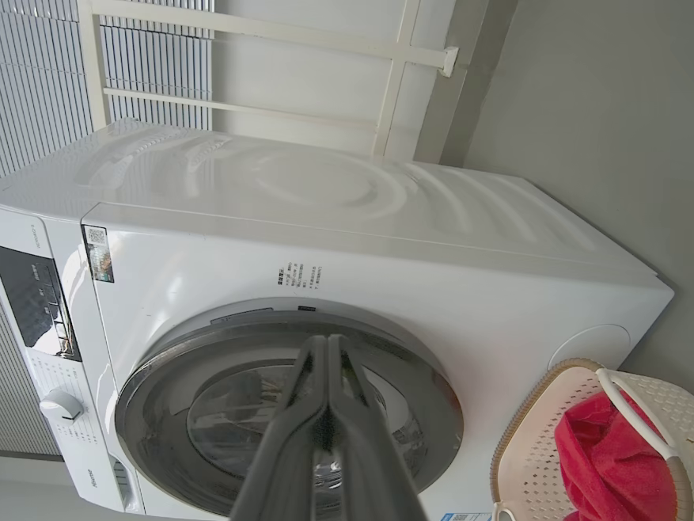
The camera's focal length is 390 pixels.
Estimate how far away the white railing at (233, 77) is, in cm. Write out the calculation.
True size ≈ 83.9 cm
Edge pixels: (85, 77), (401, 77)
Size in the image = 401 - 85 = 316 px
Depth = focal length · true size / size in the image = 390 · 83.9 / 316 = 103.5 cm
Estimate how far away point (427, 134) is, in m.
1.101
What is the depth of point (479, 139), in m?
0.964
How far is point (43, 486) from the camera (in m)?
1.834
